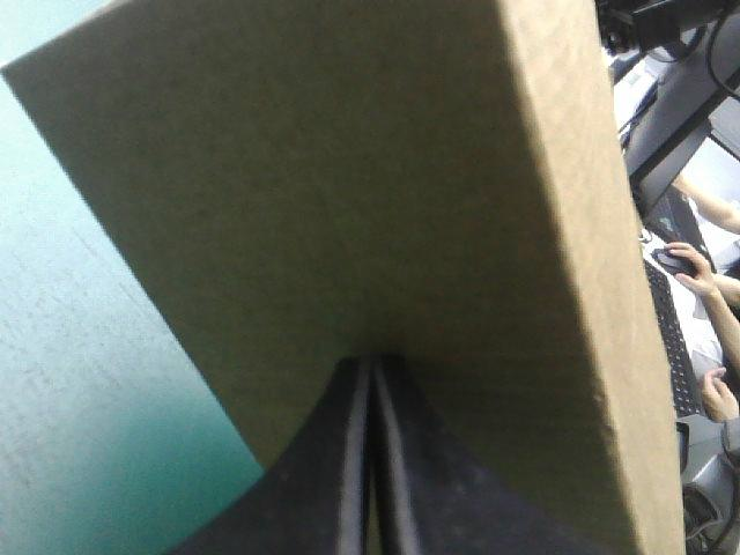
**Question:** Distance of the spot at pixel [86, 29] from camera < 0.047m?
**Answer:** no

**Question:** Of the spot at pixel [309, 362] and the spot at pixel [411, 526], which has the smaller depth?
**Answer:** spot at pixel [411, 526]

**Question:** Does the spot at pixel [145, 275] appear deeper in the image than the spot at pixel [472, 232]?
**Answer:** yes

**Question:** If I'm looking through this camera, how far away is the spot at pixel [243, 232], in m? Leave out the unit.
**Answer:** 0.120

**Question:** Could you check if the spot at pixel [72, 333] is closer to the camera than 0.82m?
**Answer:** yes

